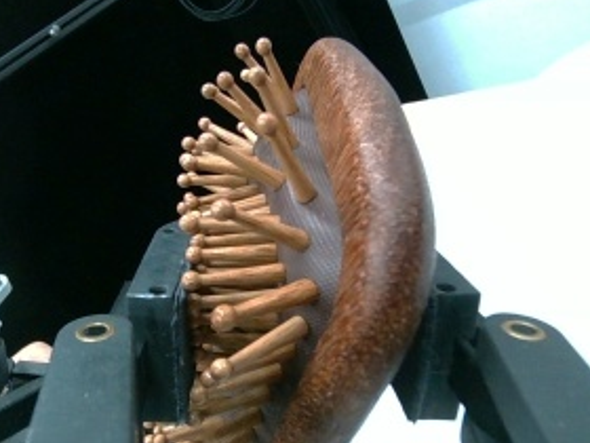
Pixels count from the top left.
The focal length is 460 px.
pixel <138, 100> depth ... 125.4 centimeters
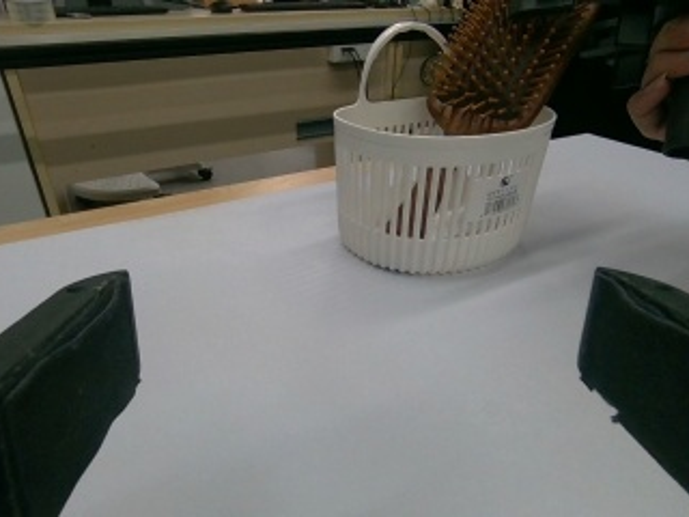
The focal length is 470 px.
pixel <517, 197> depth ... 32.6 centimeters
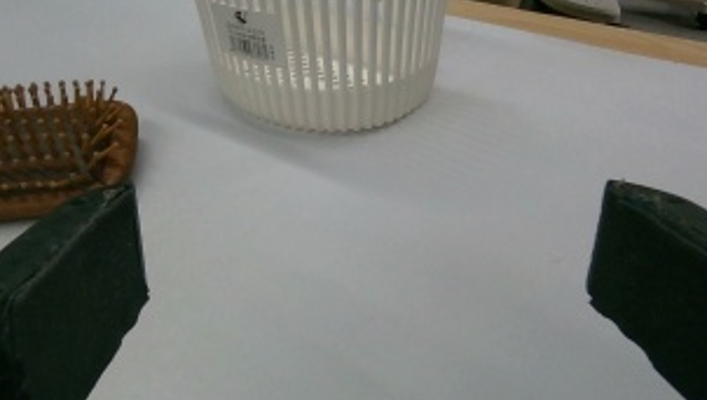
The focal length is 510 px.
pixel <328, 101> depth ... 27.4 centimeters
